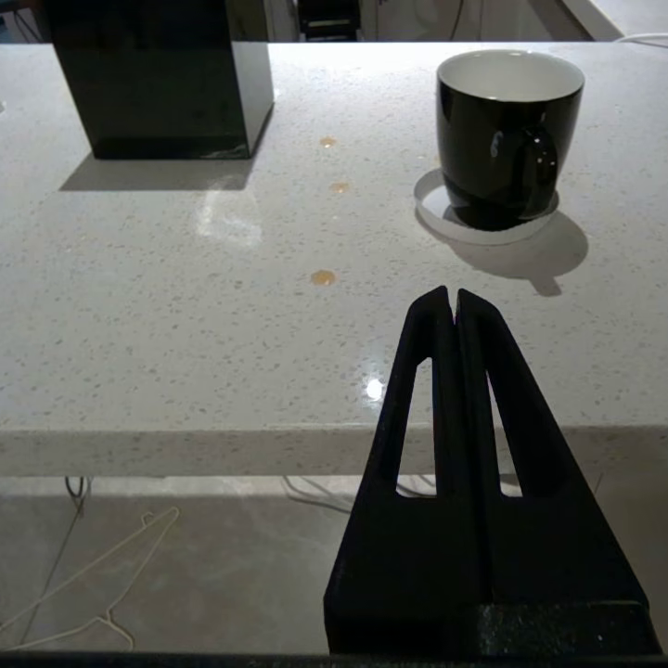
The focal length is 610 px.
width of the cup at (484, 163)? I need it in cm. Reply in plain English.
The cup at (484, 163) is roughly 8.1 cm across.

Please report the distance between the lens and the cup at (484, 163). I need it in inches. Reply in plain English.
Relative to the camera, the cup at (484, 163) sits at a depth of 14.5 in.

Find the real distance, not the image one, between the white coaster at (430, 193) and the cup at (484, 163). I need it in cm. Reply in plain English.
distance from the white coaster at (430, 193) to the cup at (484, 163) is roughly 7.1 cm

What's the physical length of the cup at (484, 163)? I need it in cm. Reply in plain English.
End to end, the cup at (484, 163) spans about 12.1 cm.

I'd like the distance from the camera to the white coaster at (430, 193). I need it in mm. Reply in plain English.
Looking through the camera, the white coaster at (430, 193) is about 433 mm away.

